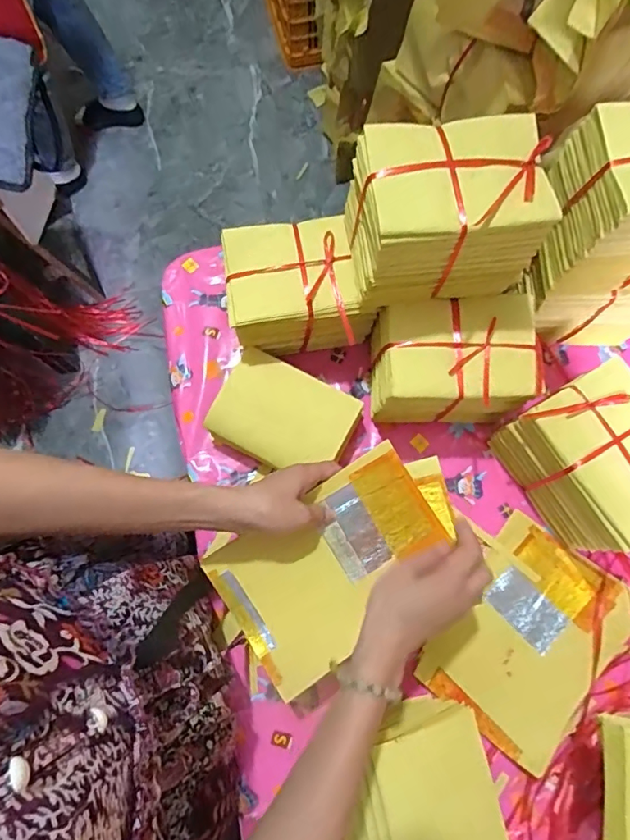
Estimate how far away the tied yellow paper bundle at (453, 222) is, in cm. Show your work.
Endpoints: (345, 211), (561, 211)
Actual span ≈ 21.7 cm
Apparent span = 561 - 345 = 216 px
Focal length ≈ 500 px
Depth = focal length × actual span / apparent span = 500 × 21.7 / 216 = 50.2 cm
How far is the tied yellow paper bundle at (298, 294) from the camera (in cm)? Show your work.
Endpoints: (231, 328), (375, 310)
Actual span ≈ 17.6 cm
Apparent span = √((375 - 231)² + (328 - 310)²) = 145 px
Depth = focal length × actual span / apparent span = 500 × 17.6 / 145 = 60.7 cm
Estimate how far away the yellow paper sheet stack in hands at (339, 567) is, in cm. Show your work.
Endpoints: (239, 629), (432, 509)
Actual span ≈ 23.2 cm
Apparent span = √((432 - 239)² + (629 - 509)²) = 227 px
Depth = focal length × actual span / apparent span = 500 × 23.2 / 227 = 51.1 cm
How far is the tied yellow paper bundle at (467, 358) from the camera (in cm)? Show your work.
Endpoints: (371, 362), (542, 362)
Actual span ≈ 20.6 cm
Apparent span = 542 - 371 = 171 px
Depth = focal length × actual span / apparent span = 500 × 20.6 / 171 = 60.2 cm
